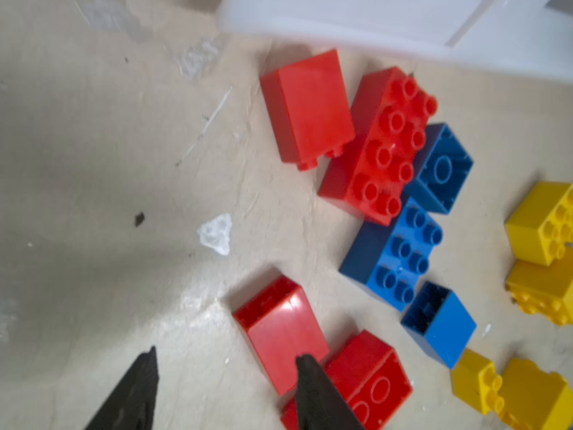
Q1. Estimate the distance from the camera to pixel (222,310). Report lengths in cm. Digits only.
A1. 14.3

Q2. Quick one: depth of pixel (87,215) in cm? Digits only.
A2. 10.6

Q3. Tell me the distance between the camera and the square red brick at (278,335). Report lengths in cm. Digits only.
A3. 14.3

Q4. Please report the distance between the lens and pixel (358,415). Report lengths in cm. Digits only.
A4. 16.8

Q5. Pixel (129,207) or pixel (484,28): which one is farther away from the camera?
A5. pixel (484,28)

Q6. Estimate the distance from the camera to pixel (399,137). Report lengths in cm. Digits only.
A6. 16.1

